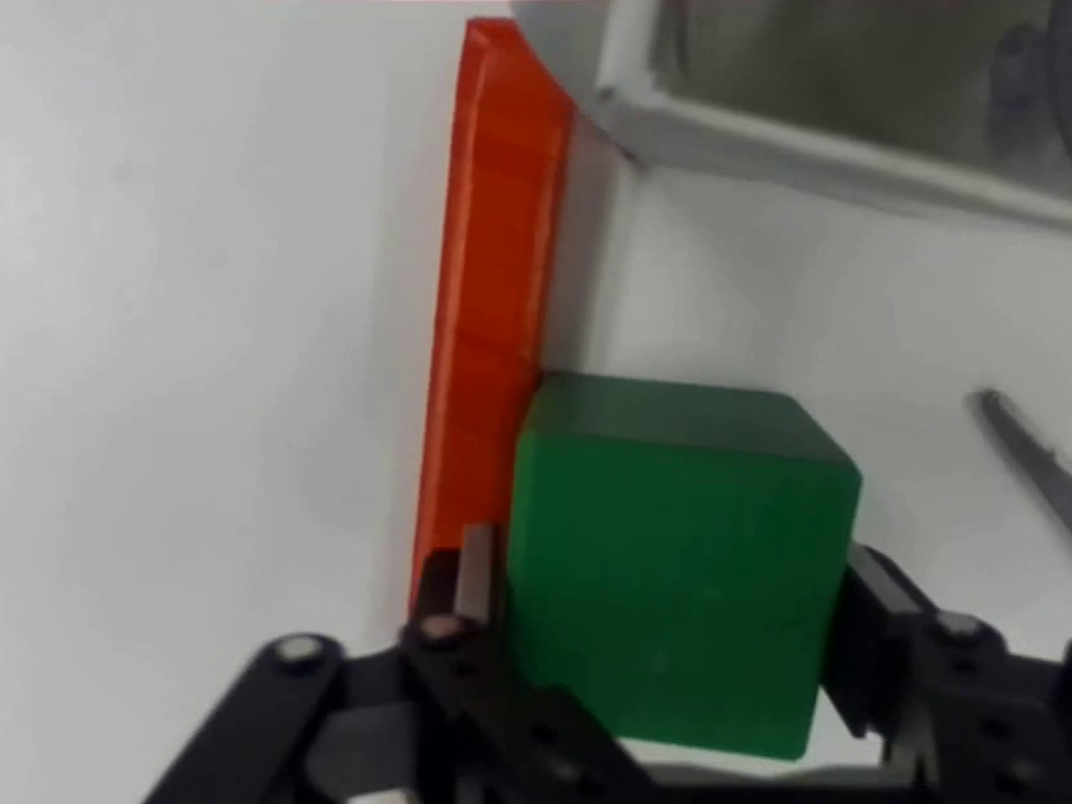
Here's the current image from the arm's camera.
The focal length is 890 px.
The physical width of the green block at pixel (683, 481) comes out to 5.2cm.
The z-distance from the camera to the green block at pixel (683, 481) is 13.6cm.
